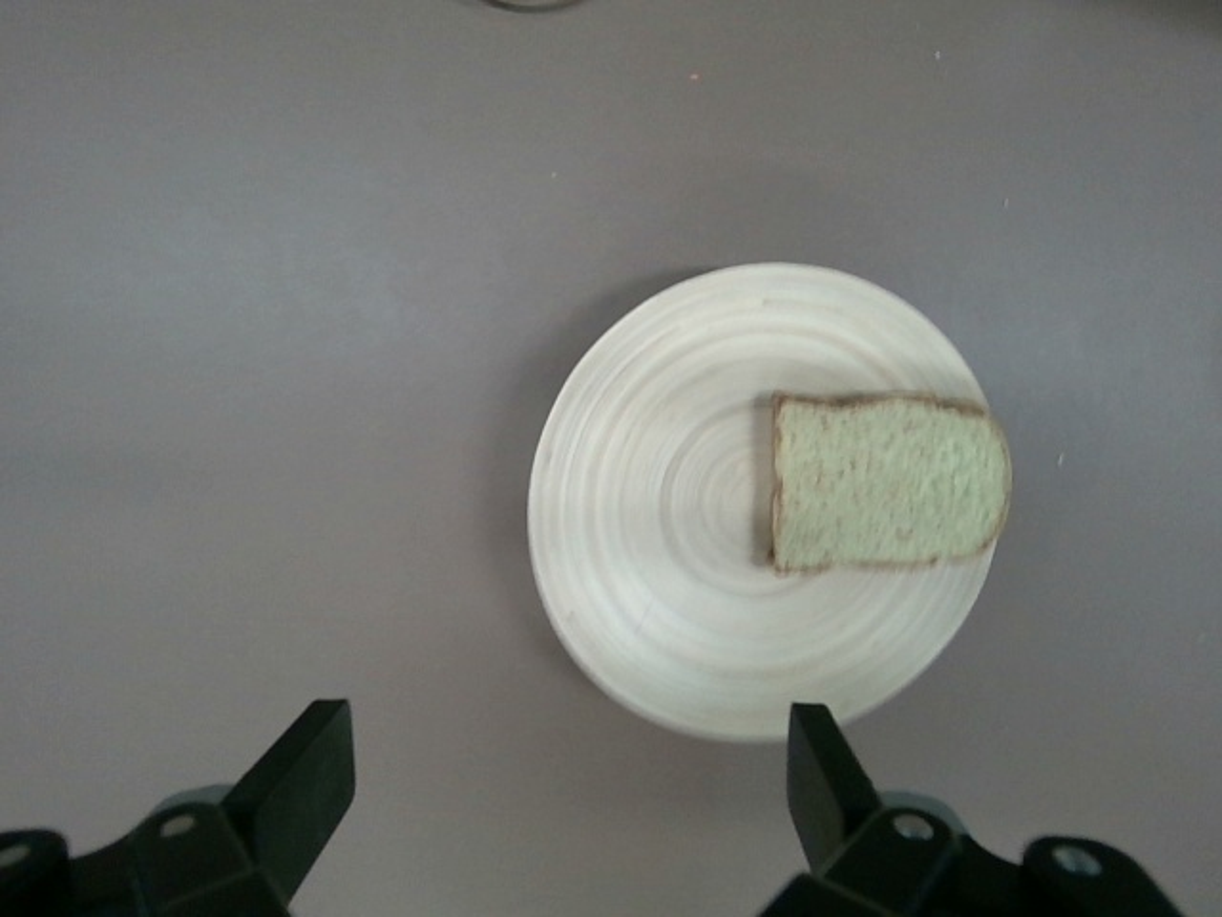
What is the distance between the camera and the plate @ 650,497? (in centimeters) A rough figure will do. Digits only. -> 48
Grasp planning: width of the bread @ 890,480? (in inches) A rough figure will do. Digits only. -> 6
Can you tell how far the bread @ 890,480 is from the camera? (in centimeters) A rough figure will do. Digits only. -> 46
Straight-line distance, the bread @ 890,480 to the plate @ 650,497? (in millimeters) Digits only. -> 152
